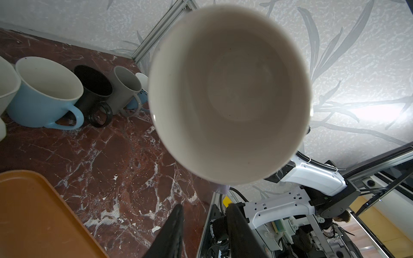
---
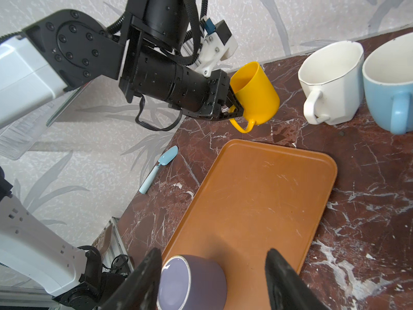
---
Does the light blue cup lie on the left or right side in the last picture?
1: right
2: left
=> 1
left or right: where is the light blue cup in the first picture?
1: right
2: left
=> 2
